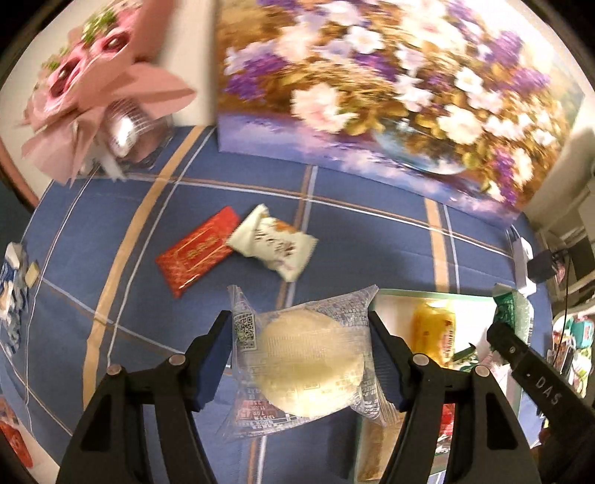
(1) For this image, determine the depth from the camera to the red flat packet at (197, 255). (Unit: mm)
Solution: 244
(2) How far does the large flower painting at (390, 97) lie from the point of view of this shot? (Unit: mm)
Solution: 224
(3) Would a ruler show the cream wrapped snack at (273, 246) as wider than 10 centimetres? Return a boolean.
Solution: false
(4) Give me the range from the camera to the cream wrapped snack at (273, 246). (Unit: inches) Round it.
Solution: 10
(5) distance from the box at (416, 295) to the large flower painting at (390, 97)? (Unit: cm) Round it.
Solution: 25
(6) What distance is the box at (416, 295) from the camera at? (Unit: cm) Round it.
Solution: 23
